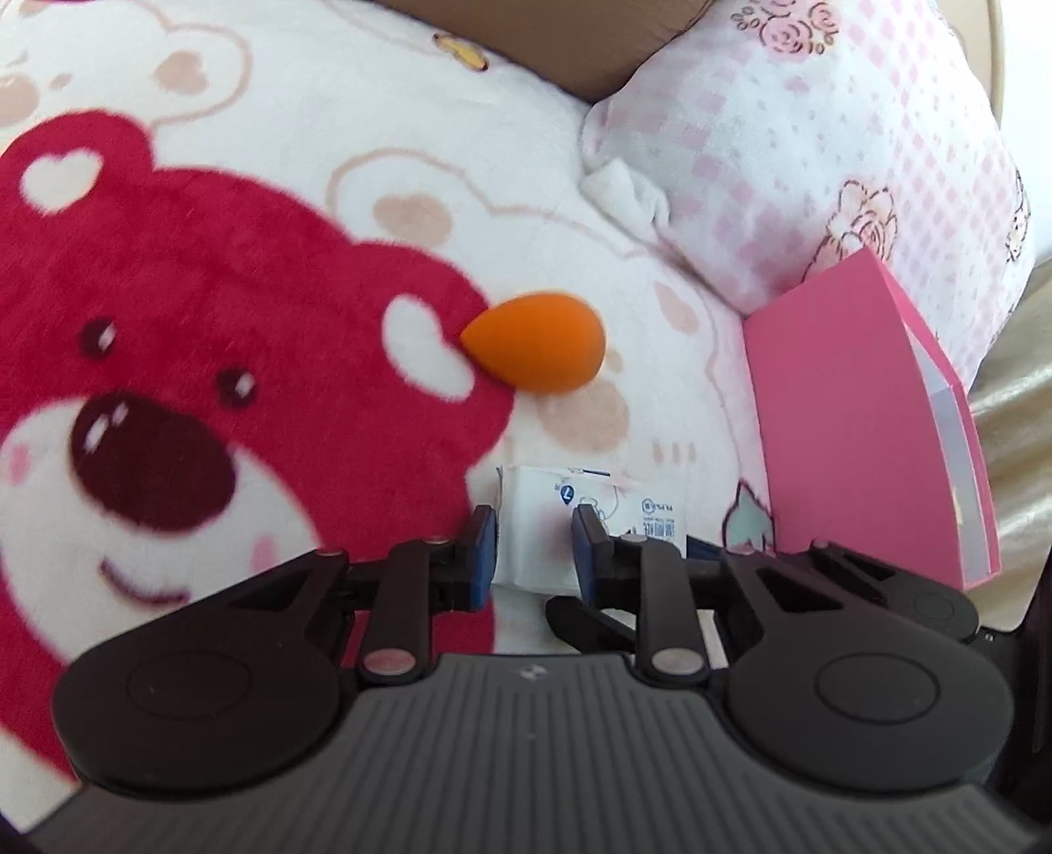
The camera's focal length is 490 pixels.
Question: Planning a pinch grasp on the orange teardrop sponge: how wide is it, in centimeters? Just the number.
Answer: 3.8

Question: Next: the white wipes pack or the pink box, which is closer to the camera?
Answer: white wipes pack

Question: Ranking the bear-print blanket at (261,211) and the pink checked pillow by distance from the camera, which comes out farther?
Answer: pink checked pillow

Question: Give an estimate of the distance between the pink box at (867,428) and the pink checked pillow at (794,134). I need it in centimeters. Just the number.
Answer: 18.8

